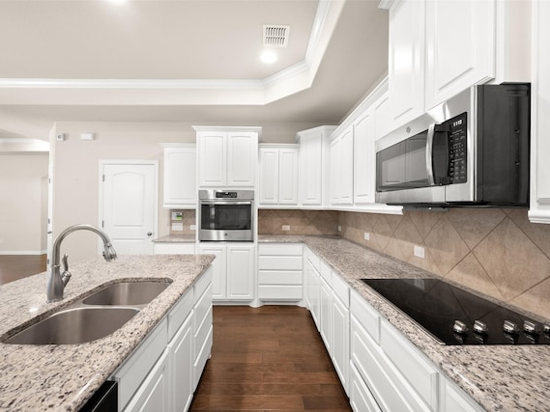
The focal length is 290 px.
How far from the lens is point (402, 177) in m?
1.55

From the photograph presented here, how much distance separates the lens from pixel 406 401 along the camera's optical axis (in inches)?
44.2

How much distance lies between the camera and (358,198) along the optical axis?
269cm

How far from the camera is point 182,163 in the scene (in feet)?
13.2

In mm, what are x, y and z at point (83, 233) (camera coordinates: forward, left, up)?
(4377, 2975, -421)

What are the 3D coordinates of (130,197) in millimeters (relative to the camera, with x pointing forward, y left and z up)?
(4383, 2229, 133)

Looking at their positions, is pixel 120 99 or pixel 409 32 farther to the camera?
pixel 120 99

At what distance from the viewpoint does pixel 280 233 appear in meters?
4.39

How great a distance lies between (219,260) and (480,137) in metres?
3.18

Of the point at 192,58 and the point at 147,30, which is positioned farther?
the point at 192,58

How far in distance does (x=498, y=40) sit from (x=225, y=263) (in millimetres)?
3331

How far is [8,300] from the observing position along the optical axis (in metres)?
1.25

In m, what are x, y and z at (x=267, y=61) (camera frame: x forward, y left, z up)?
(3.15, 0.09, 1.58)

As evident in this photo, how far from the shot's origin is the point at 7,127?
15.9ft

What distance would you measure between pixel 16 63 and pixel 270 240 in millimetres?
3636

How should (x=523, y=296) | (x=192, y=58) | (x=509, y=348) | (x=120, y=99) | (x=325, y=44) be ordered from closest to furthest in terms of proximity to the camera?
(x=509, y=348) → (x=523, y=296) → (x=325, y=44) → (x=192, y=58) → (x=120, y=99)

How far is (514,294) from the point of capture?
1353 mm

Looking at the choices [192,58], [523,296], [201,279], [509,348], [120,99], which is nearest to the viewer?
[509,348]

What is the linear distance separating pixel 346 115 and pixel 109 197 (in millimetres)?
3740

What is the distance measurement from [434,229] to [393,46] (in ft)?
3.92

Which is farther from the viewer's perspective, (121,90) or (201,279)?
(121,90)

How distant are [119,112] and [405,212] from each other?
3841 millimetres

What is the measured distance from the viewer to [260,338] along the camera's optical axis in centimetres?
287
